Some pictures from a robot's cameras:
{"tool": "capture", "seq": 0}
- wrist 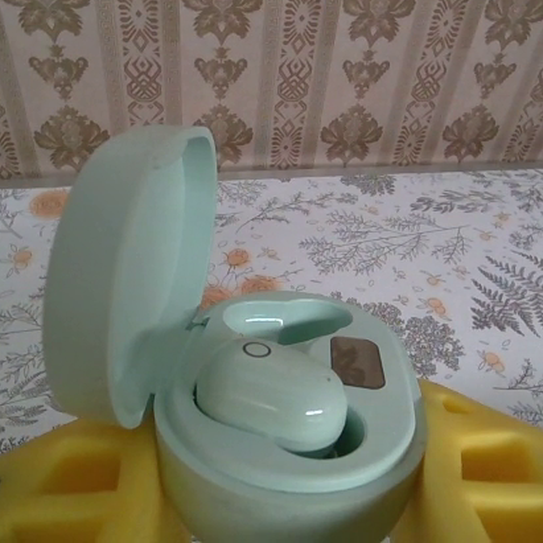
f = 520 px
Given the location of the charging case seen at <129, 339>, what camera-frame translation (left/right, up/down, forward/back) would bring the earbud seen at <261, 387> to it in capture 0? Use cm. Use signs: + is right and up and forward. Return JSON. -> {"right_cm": -2.1, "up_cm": 0.4, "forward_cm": 1.2}
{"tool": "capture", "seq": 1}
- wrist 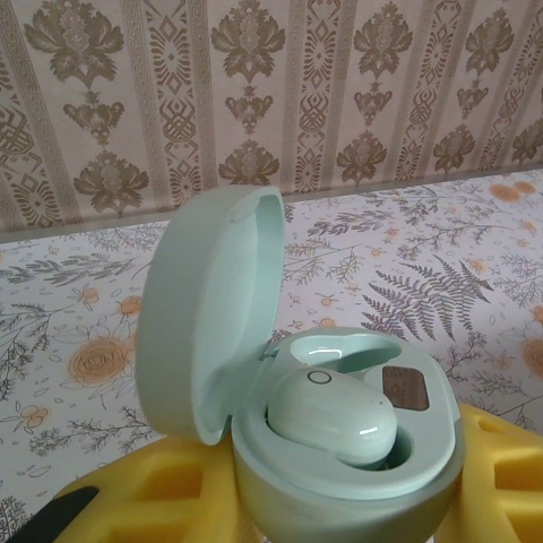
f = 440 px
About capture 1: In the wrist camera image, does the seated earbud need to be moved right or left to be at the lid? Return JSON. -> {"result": "left"}
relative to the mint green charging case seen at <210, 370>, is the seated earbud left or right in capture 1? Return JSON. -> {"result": "right"}
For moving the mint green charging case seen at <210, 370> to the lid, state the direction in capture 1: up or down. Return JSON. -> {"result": "up"}
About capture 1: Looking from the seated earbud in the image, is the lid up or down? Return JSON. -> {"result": "up"}
